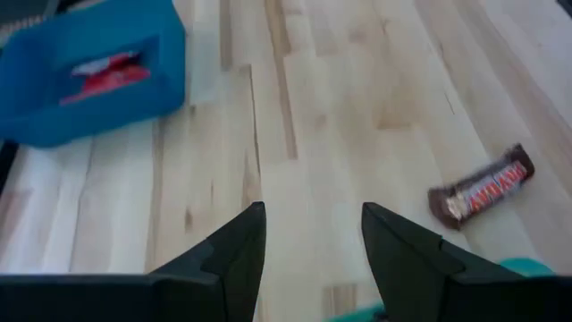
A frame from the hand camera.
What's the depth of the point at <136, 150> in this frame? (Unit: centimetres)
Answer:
36.6 cm.
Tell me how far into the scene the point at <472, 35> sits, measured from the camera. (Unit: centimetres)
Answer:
33.0 cm.
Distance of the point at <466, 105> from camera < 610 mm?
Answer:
Yep.
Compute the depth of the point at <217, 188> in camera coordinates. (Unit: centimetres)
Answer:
31.8 cm.
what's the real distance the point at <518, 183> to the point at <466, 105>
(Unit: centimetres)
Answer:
9.5 cm.
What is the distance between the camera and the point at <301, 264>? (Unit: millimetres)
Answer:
265 mm.
